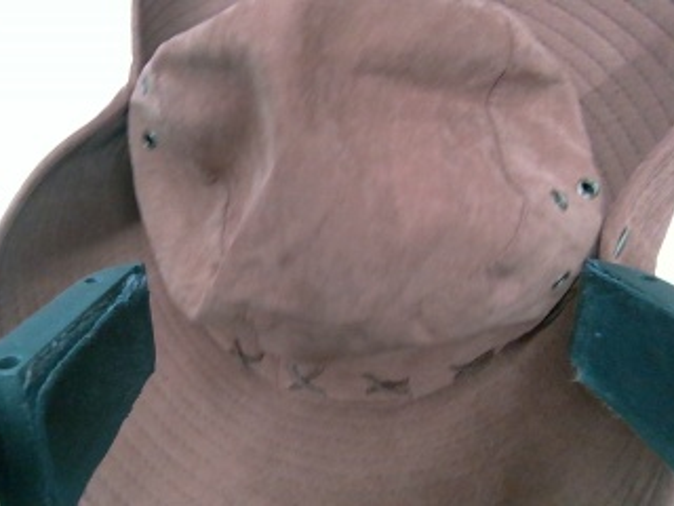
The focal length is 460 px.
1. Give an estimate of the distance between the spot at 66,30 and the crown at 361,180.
13.5 inches
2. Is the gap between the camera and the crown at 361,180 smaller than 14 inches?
yes
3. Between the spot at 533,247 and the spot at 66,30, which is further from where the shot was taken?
the spot at 66,30
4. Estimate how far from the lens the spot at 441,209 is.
5.7 inches
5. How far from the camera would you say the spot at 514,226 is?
5.2 inches
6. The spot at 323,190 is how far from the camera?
5.6 inches
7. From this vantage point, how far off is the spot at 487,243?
5.4 inches
